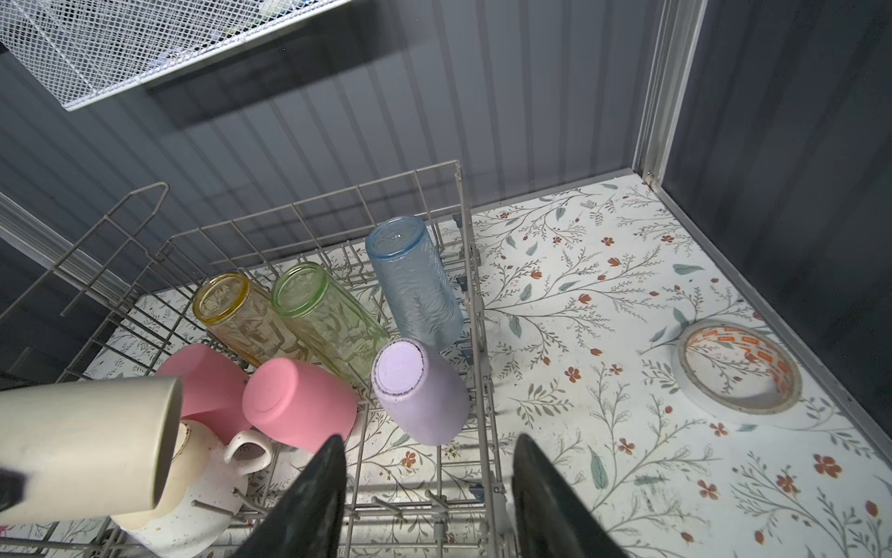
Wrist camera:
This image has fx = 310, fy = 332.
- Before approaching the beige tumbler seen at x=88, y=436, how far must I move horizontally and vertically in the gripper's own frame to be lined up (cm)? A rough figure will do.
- The sideways and vertical offset from the gripper's axis to the beige tumbler seen at x=88, y=436 is 19 centimetres to the left and 7 centimetres down.
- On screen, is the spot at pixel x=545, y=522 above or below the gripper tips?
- In the photo, the spot at pixel x=545, y=522 is below the gripper tips.
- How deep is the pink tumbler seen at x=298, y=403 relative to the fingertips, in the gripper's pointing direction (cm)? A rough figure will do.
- 14 centimetres from the fingertips.
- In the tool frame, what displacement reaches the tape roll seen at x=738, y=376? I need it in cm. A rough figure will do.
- Using the gripper's own axes, the move from the fingertips to the tape roll seen at x=738, y=376 is 32 centimetres to the right, 14 centimetres down and 17 centimetres forward.
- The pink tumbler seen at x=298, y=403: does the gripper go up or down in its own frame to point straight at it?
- For pointing at the pink tumbler seen at x=298, y=403, the required vertical shift in the gripper's frame is down.
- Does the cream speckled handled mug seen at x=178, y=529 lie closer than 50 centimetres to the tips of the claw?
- Yes
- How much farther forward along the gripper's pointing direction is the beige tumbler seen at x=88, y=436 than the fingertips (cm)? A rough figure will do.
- Something like 6 centimetres.
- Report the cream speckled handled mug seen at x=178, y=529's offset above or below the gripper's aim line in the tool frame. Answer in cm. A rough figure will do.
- The TCP, moving up or down in the end effector's frame to center on the cream speckled handled mug seen at x=178, y=529, needs to go 24 centimetres down.
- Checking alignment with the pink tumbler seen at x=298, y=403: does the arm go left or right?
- Easy: left.
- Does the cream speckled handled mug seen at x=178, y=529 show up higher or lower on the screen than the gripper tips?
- In the image, the cream speckled handled mug seen at x=178, y=529 appears lower than the gripper tips.
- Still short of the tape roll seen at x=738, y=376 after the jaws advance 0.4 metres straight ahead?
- No
